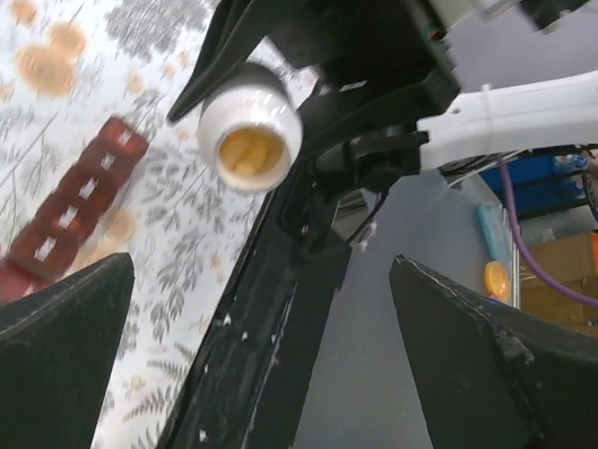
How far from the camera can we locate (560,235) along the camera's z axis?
8.016ft

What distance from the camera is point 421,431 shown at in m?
0.567

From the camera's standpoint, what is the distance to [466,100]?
1.415 ft

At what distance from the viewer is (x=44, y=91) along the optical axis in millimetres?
342

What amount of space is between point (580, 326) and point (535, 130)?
187.4 centimetres

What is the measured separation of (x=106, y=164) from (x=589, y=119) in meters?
0.410

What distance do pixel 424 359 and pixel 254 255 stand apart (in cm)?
34.0

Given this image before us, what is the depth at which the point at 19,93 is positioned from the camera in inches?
12.89

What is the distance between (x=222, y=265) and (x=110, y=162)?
0.141 meters

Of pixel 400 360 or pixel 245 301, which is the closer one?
pixel 245 301

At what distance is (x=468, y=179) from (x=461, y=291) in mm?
826

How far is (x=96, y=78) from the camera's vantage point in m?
0.377

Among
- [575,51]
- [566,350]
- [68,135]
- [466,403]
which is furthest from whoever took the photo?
[575,51]

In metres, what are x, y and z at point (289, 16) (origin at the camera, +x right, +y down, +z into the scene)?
(-0.005, -0.110, 0.230)

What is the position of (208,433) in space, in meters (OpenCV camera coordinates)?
(-0.076, 0.174, 0.368)

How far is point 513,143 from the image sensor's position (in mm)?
429

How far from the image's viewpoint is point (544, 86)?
1.367 ft

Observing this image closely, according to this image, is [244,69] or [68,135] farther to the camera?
[68,135]

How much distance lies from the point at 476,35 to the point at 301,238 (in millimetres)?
430

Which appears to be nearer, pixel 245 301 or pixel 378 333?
pixel 245 301

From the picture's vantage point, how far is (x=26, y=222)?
0.308m

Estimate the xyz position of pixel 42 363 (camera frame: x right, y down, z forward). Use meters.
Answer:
(-0.053, 0.029, 0.088)

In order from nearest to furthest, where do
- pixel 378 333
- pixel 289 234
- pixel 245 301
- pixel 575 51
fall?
pixel 245 301, pixel 289 234, pixel 378 333, pixel 575 51
